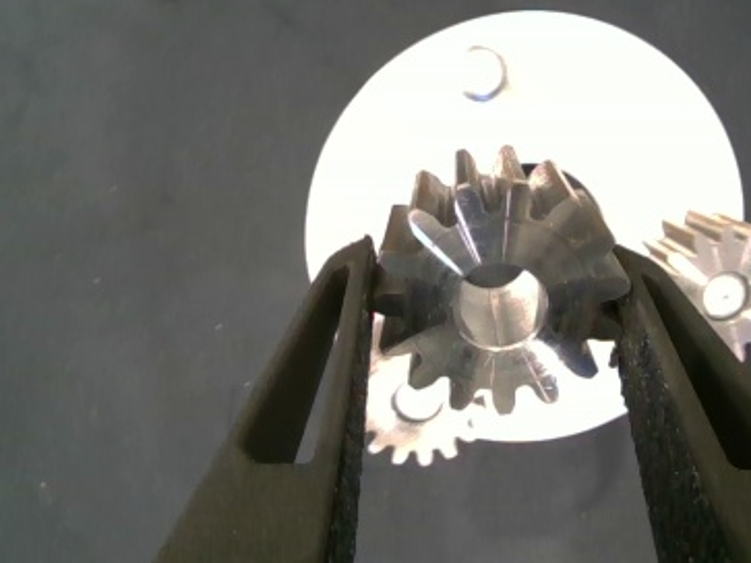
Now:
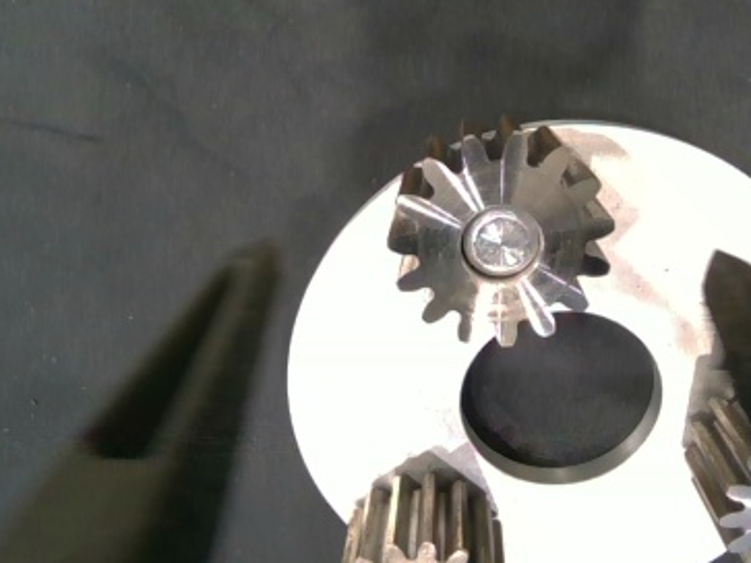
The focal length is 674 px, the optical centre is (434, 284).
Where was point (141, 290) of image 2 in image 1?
[195, 131]
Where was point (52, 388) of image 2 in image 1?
[106, 216]
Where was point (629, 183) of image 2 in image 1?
[586, 56]
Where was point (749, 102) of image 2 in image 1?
[674, 5]
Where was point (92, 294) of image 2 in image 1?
[153, 132]
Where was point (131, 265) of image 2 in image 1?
[189, 109]
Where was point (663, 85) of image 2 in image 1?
out of view
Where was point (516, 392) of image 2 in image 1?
hidden
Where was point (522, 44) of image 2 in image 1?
out of view
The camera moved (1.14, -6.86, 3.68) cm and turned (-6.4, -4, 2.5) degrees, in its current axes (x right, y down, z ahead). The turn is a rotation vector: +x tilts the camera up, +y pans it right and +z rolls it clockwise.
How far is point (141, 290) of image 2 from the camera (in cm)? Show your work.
Same point in image 1: (195, 131)
Lens distortion: small
Corrected for the turn = (195, 131) rotated by (6.4, 4, -2.5) degrees = (232, 64)
Shift in y = 64 - 290 = -226 px
Pixels from centre = 64 - 284 = -220 px
Depth = (focal length * move down - pixels from centre * move ahead) / shift = (674 * (-6.86) - (-220) * 3.68) / (-226) = (-4623.64 - (-809.6)) / (-226) = -3814.04 / (-226) = 16.9 cm
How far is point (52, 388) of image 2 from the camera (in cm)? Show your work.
Same point in image 1: (106, 216)
Lens distortion: small
Corrected for the turn = (106, 216) rotated by (6.4, 4, -2.5) degrees = (153, 155)
Shift in y = 155 - 388 = -233 px
Pixels from centre = 155 - 284 = -129 px
Depth = (focal length * move down - pixels from centre * move ahead) / shift = (674 * (-6.86) - (-129) * 3.68) / (-233) = (-4623.64 - (-474.72)) / (-233) = -4148.92 / (-233) = 17.8 cm
